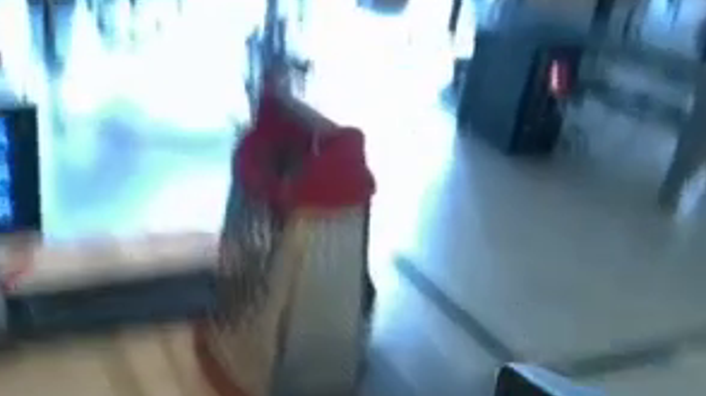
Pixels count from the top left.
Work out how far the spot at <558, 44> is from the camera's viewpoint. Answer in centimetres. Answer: 360.3 centimetres.
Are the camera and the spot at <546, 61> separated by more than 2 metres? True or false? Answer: True.
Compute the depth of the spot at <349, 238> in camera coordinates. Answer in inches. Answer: 22.5 inches.
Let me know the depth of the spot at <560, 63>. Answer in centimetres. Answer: 364.5 centimetres.
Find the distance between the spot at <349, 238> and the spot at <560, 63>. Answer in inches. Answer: 127.7 inches.
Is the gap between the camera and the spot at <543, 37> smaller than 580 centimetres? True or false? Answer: True.
